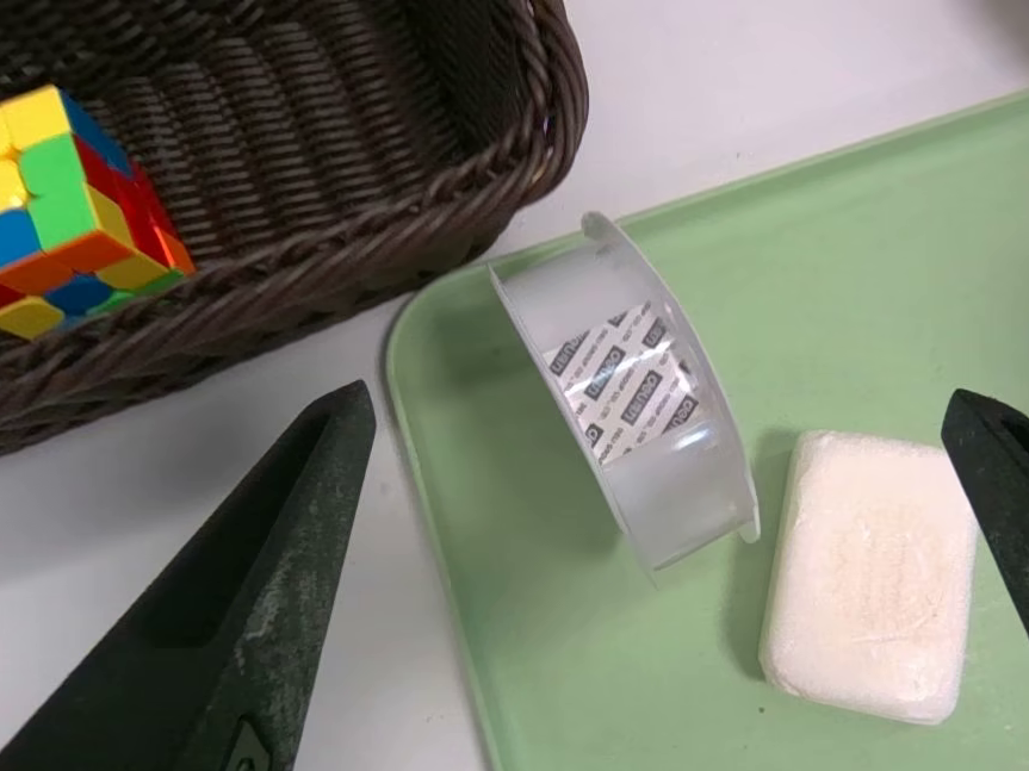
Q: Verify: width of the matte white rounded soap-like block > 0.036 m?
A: Yes.
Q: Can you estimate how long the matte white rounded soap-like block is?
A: Roughly 0.085 m.
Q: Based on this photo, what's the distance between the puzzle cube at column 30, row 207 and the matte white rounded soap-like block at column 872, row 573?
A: Roughly 0.281 m.
